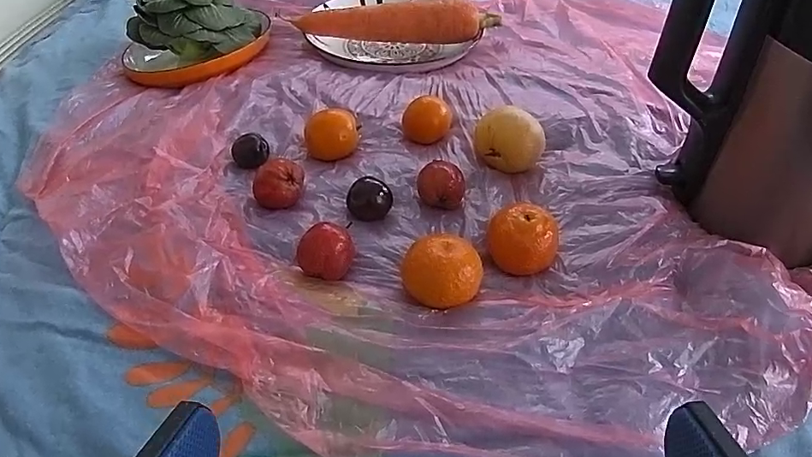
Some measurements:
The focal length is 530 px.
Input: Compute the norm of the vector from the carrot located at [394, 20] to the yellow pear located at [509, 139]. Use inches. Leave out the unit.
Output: 8.6
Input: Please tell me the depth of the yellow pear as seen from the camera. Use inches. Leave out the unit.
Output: 14.5
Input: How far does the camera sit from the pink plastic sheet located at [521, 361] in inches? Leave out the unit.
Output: 10.5
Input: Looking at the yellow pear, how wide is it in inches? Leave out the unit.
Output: 2.1
